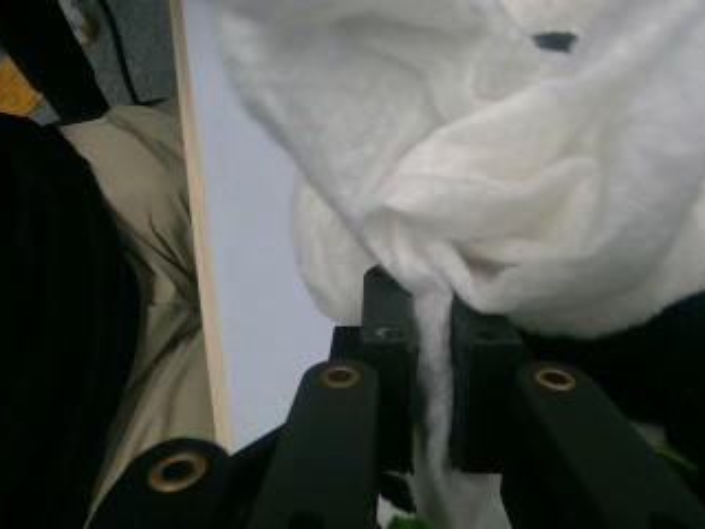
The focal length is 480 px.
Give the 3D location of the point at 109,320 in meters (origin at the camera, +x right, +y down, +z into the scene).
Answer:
(-0.168, 0.039, 0.336)

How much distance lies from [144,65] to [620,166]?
1220mm

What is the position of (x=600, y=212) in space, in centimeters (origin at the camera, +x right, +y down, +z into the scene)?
(4.4, -0.9, 8.3)

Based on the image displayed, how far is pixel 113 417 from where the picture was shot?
344mm

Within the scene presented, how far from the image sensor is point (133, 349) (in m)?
0.353

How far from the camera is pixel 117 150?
37.6 centimetres

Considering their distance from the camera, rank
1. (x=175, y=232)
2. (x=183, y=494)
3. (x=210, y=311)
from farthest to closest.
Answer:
(x=175, y=232) → (x=210, y=311) → (x=183, y=494)

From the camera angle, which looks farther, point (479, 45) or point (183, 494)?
point (479, 45)

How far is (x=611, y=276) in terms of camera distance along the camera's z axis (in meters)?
0.086

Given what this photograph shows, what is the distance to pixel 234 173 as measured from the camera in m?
0.265

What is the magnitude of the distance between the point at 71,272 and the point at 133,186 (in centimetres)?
8.3

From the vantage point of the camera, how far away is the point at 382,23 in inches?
3.62

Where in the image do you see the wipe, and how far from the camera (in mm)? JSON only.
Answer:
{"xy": [523, 199], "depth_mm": 85}

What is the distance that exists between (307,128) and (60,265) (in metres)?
0.288

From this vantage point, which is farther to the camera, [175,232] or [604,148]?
[175,232]

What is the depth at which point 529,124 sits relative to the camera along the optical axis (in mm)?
87

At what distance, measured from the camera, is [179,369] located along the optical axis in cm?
36.4

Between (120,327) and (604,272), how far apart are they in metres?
0.334
